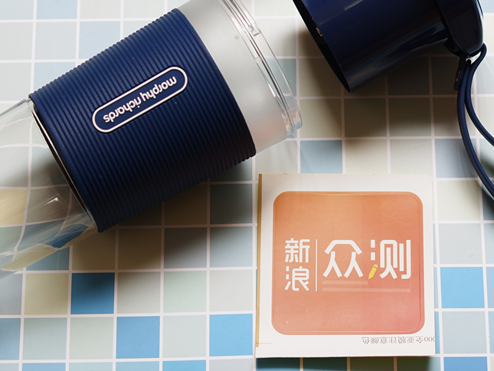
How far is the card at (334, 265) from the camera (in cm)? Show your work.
Edges: (344, 174), (344, 357)
True span ~ 9.0 cm
Span in pixels = 357 - 174 = 183 px
Focal length ~ 1900 px
Depth = focal length * true span / span in pixels = 1900 * 9.0 / 183 = 93.4 cm
